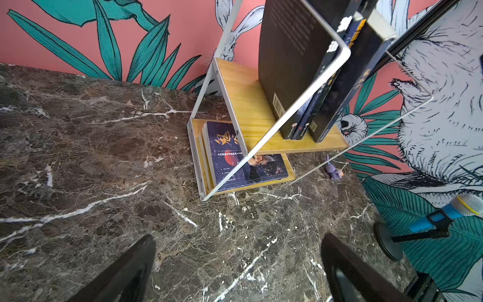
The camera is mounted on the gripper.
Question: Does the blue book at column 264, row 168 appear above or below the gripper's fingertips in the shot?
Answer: In the shot, the blue book at column 264, row 168 is above the gripper's fingertips.

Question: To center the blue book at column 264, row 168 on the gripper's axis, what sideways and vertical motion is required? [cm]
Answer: It's 6.8 centimetres to the right and 14.8 centimetres down.

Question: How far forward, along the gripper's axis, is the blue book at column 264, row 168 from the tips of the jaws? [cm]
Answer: About 29.3 centimetres.

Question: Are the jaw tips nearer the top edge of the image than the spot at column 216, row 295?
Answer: Yes.

